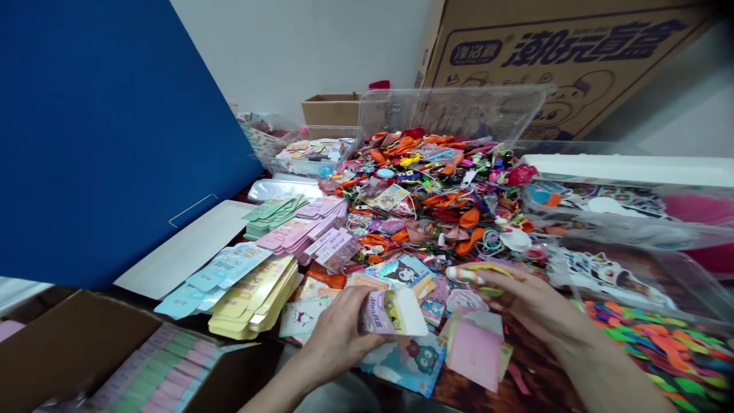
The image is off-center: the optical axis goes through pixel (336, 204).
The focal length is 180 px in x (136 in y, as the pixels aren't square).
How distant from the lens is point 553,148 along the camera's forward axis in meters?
0.609

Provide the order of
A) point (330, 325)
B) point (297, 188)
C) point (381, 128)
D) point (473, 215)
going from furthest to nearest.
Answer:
point (381, 128) > point (297, 188) > point (473, 215) > point (330, 325)

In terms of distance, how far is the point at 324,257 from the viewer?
1.129ft

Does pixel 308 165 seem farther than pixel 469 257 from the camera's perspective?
Yes

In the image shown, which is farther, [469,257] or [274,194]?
[274,194]

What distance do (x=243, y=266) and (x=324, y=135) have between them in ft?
2.831

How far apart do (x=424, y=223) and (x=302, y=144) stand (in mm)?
653

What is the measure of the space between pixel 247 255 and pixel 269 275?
6.8 cm

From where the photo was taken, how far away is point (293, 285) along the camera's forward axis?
1.199ft

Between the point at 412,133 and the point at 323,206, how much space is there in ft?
1.354

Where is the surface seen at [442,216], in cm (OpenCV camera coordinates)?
(26.0, 3.8, 44.2)

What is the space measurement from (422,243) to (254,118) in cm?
120.1

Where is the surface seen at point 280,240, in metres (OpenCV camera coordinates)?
(-0.119, 0.100, 0.385)

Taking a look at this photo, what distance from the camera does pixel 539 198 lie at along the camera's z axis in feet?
1.392

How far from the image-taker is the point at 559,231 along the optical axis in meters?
0.412

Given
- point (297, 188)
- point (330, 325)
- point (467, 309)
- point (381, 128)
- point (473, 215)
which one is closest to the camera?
point (330, 325)

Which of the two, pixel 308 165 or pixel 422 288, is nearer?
pixel 422 288

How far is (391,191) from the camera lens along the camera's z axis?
0.474m

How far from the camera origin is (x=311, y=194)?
590 millimetres

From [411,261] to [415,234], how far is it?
78 mm

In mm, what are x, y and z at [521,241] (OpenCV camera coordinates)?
(402, 105, 391)

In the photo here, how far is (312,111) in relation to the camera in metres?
0.834

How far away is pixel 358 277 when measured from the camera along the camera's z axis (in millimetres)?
363
